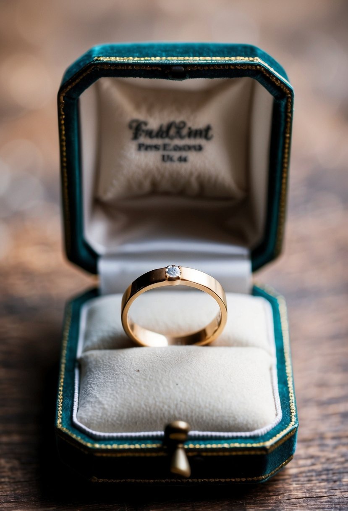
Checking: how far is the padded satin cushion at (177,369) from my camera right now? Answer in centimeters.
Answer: 18 centimeters from the camera.
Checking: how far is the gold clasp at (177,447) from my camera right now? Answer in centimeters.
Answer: 17 centimeters from the camera.
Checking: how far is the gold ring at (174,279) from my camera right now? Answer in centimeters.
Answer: 18 centimeters from the camera.
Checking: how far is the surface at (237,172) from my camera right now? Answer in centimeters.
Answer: 20 centimeters from the camera.
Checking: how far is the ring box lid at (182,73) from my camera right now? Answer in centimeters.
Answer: 18 centimeters from the camera.
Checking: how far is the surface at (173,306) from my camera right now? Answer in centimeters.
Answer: 19 centimeters from the camera.
